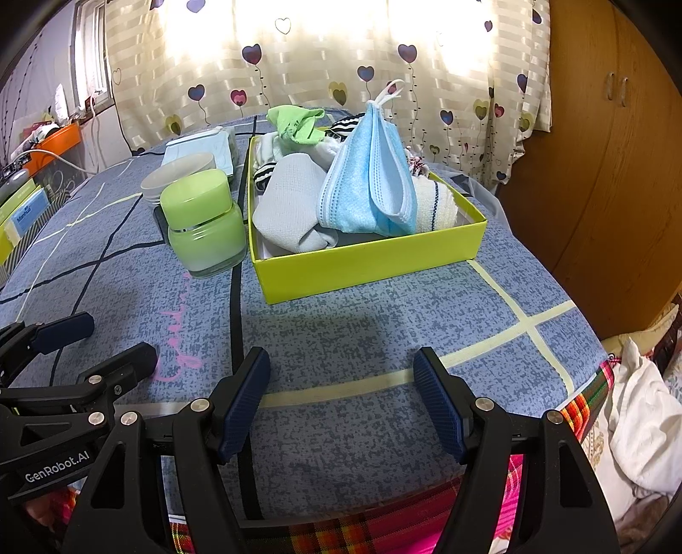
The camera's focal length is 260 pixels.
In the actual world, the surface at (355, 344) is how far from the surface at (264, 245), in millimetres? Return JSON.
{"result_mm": 78}

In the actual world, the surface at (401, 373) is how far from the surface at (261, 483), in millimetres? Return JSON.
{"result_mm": 79}

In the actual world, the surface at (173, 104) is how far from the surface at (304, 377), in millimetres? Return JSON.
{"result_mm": 731}

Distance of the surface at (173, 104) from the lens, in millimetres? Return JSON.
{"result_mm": 447}

